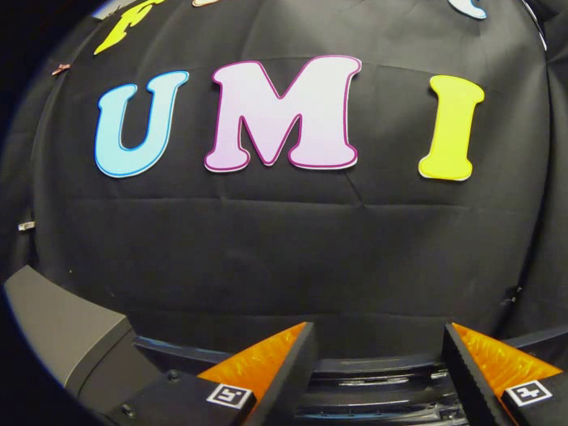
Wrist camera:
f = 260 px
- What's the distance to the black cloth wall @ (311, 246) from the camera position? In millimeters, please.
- 611 millimeters
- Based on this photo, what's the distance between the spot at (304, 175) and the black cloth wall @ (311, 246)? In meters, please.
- 0.187 meters
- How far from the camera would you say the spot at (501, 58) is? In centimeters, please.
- 42.8 centimeters
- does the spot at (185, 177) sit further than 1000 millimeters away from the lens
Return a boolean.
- False
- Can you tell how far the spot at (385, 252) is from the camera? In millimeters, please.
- 588 millimeters
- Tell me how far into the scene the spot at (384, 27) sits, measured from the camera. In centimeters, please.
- 47.9 centimeters
